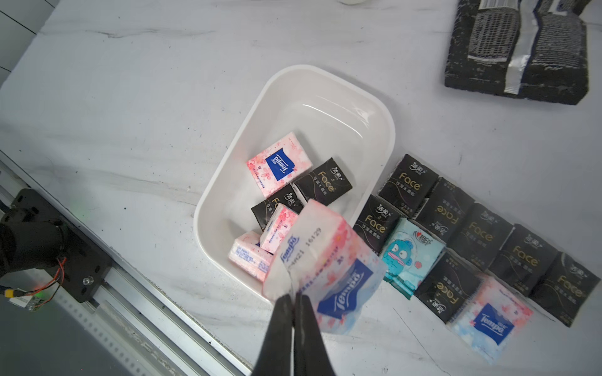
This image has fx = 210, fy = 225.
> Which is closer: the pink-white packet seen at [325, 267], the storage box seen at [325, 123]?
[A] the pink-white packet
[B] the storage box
[A]
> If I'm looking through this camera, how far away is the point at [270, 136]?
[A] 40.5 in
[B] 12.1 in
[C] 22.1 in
[B]
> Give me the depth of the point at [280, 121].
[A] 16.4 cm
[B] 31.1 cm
[B]
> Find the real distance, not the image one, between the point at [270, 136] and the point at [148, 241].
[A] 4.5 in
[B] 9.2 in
[B]
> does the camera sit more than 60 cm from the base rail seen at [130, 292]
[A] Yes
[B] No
[B]
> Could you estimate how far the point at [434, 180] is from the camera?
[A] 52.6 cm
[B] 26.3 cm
[B]
